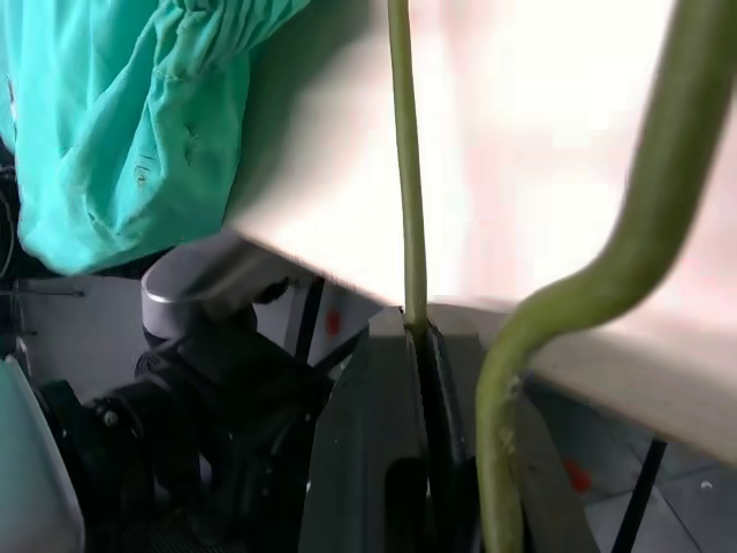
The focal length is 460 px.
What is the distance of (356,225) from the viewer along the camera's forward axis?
0.448 ft

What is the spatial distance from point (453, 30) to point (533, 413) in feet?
0.29

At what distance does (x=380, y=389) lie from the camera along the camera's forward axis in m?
0.07

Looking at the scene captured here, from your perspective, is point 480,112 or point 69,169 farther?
point 69,169

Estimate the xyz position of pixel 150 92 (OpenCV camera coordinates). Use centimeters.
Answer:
(-5.9, -5.1, 12.5)

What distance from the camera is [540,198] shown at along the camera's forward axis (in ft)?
0.32

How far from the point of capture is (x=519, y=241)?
0.334 feet

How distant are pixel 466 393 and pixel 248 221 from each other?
12.3 cm

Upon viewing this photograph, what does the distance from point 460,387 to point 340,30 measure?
11.3 centimetres

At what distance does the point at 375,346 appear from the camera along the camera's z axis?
3.00 inches

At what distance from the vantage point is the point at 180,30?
114 millimetres

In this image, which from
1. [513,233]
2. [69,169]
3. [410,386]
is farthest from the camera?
[69,169]

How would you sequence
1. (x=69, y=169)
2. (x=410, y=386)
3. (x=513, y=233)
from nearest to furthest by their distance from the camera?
(x=410, y=386) < (x=513, y=233) < (x=69, y=169)

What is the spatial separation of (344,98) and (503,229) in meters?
0.07

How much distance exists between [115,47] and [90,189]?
1.78 inches

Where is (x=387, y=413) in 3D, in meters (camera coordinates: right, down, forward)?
(0.004, 0.019, 0.064)

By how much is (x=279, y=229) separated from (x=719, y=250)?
0.400 ft

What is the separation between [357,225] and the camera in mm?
136

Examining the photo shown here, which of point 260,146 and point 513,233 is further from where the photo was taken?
point 260,146

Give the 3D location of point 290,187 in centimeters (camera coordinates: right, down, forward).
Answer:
(-2.4, -3.0, 15.3)

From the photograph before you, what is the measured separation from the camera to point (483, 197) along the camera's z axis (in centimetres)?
10.6

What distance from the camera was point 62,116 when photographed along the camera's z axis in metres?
0.16

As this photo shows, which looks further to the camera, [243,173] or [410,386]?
[243,173]
